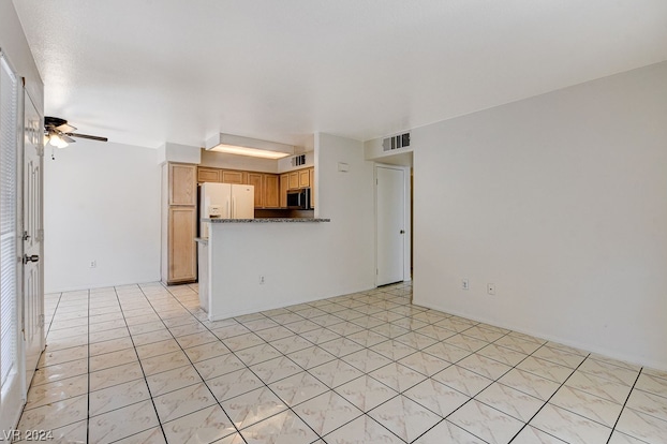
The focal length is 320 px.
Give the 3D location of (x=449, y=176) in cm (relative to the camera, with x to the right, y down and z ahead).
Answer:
(138, -54, 375)

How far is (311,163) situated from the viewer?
576 cm

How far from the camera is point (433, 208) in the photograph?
12.9ft

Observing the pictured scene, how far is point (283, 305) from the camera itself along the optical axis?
4098 mm

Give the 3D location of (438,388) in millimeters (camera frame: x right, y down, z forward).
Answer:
(698, 1113, 2127)

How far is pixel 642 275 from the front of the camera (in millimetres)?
2443

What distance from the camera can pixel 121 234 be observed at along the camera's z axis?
528 cm

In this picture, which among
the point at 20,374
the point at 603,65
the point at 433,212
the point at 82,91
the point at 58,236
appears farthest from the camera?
the point at 58,236

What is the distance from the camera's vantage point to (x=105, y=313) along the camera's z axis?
3.80 metres

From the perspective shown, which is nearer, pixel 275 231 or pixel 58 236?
pixel 275 231

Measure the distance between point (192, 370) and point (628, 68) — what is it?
406cm

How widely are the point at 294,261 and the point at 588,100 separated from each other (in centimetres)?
347

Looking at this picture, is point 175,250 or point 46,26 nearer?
point 46,26

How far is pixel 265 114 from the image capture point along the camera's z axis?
363cm

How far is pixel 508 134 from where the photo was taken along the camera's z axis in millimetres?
3209

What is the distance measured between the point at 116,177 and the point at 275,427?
508cm

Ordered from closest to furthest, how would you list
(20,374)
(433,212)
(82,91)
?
(20,374), (82,91), (433,212)

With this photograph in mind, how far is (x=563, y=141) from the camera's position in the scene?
2.83 m

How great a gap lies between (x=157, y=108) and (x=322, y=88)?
1.93m

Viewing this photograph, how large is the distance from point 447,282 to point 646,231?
1835 mm

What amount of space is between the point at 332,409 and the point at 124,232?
4.95 m

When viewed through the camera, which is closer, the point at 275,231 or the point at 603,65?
the point at 603,65

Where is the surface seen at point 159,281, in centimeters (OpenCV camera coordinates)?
(-306, 104, 560)
